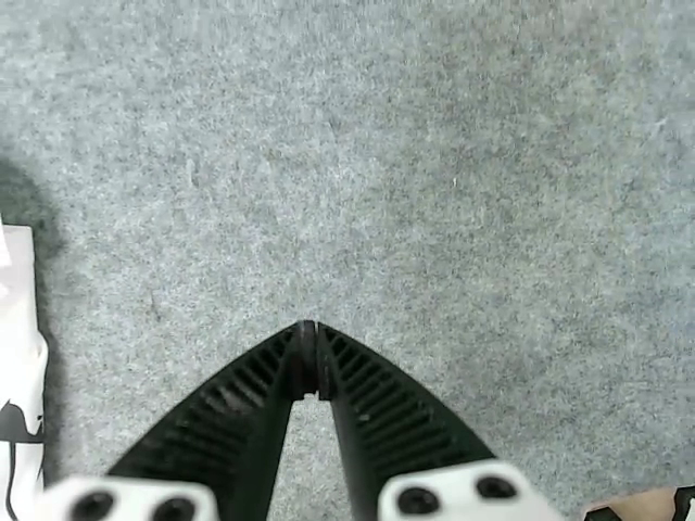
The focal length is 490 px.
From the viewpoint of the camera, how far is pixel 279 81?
0.247 m

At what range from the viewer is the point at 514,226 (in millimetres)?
255

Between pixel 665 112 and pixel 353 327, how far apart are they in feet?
0.634

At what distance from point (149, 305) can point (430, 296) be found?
5.74 inches

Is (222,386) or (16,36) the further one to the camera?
(16,36)

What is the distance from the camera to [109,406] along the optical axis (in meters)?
0.262

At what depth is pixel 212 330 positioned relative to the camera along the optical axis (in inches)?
10.15

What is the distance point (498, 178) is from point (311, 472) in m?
0.183

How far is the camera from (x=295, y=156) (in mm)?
250

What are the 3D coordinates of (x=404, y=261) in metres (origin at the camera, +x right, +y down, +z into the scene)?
(0.037, 0.003, 0.256)

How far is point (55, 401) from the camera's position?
10.24 inches

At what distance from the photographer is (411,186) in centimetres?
25.2

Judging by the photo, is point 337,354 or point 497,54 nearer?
point 337,354

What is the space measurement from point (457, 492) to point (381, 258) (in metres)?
0.185

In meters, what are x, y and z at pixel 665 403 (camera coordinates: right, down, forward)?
(0.178, 0.079, 0.265)

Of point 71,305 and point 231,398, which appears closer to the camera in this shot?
point 231,398

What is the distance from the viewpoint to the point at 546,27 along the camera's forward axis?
0.247m

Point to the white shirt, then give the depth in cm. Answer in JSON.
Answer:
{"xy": [16, 413], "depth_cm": 24.2}
